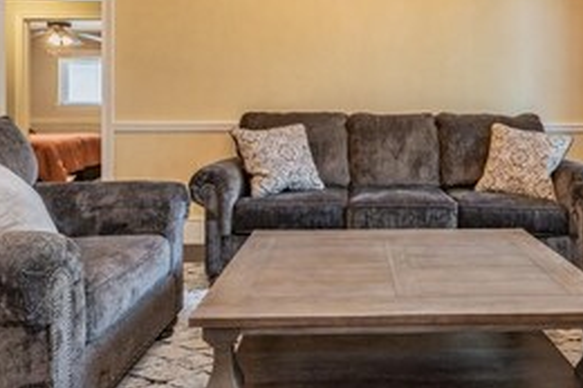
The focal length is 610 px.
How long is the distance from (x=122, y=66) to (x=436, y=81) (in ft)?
7.68

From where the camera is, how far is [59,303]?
1.80 m

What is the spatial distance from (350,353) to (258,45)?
112 inches

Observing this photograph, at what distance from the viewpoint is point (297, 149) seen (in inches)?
156

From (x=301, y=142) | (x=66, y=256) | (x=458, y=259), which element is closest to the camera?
(x=66, y=256)

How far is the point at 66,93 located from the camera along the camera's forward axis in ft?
31.3

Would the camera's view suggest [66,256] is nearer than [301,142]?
Yes

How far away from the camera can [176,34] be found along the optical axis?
4545 mm

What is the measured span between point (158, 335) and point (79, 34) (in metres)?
7.82

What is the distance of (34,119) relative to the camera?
9535mm

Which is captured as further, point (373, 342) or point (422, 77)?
point (422, 77)

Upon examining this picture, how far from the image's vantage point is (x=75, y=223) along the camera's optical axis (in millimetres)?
2825

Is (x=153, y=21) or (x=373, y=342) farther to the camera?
(x=153, y=21)

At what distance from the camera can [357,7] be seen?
4.38 metres

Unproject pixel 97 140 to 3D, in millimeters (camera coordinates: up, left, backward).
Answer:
(713, 2301, -7741)

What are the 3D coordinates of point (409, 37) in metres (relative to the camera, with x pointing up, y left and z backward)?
(1.19, -0.90, -4.38)

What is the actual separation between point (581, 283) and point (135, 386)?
164cm

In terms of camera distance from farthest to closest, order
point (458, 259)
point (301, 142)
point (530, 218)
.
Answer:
point (301, 142) → point (530, 218) → point (458, 259)

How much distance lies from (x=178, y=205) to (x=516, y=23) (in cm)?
296

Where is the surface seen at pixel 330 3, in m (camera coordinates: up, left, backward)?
(1.44, -0.31, -4.39)

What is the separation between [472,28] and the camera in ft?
14.2

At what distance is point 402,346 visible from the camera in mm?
2285

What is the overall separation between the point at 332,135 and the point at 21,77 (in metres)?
4.54
